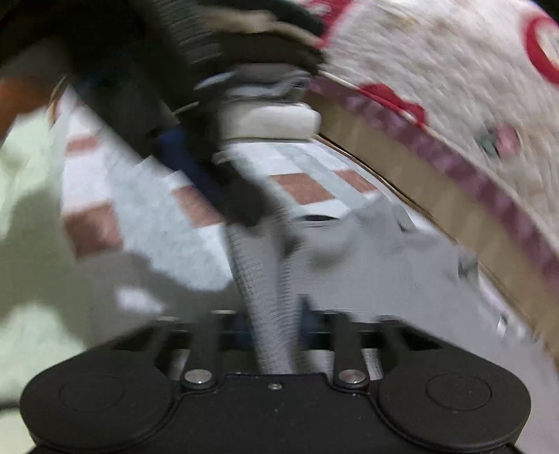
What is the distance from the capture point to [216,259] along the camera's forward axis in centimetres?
21.8

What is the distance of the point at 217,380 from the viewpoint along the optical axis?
57 millimetres

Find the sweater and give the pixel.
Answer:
[266, 279]

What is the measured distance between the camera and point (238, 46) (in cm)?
30.7

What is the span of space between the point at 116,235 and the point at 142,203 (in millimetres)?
50

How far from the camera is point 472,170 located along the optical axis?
34.0 cm

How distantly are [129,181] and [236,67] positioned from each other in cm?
23.7

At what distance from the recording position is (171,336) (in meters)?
0.077

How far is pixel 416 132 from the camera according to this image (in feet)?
1.332

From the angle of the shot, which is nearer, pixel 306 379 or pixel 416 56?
pixel 306 379

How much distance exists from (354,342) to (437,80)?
0.514 metres

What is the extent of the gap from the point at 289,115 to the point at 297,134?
0.151ft

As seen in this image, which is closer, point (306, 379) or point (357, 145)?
point (306, 379)

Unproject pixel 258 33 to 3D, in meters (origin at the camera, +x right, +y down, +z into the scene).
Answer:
(-0.024, -0.329, 0.312)

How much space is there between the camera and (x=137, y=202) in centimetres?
22.9

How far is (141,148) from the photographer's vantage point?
0.118 m

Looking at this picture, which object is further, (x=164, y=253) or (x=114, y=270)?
(x=164, y=253)

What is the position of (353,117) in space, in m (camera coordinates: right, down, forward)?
(0.173, -0.271, 0.501)
